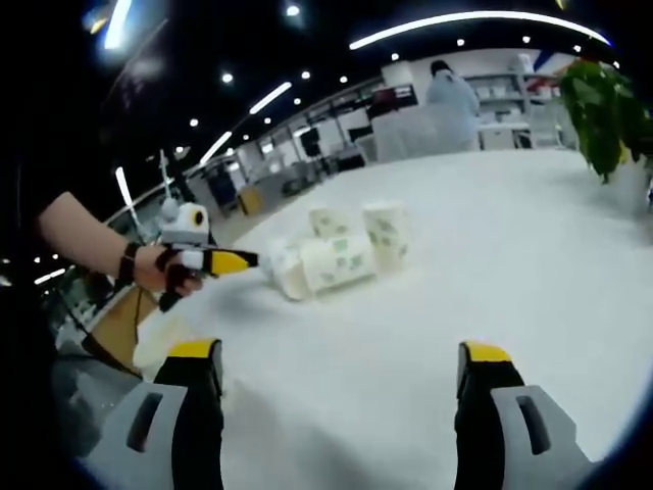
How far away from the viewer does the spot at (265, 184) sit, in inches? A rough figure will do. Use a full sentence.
The spot at (265, 184) is at a depth of 195 inches.

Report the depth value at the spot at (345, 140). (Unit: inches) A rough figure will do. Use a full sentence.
Seen from the camera, the spot at (345, 140) lies at a depth of 199 inches.

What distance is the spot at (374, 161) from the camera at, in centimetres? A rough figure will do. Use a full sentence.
The spot at (374, 161) sits 196 centimetres from the camera.

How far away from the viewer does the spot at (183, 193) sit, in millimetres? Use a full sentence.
The spot at (183, 193) is at a depth of 622 millimetres.

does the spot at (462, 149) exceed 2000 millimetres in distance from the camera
Nope

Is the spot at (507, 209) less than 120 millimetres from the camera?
Nope

